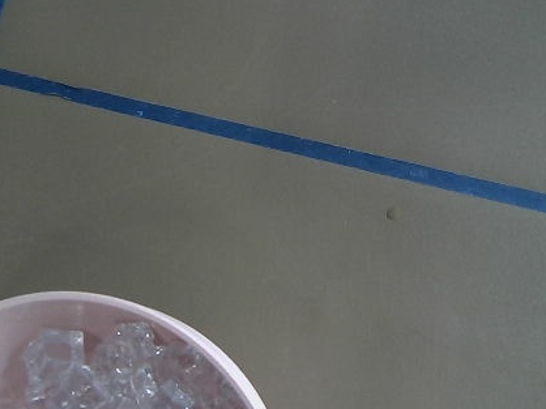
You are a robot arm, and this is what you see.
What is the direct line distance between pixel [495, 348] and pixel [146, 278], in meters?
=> 0.200 meters
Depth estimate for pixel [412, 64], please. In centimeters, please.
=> 34.1 centimeters
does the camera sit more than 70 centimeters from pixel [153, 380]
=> no
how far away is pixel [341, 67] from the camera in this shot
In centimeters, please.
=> 34.8 centimeters
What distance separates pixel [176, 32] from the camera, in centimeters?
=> 36.7 centimeters
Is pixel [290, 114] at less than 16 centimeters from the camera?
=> no
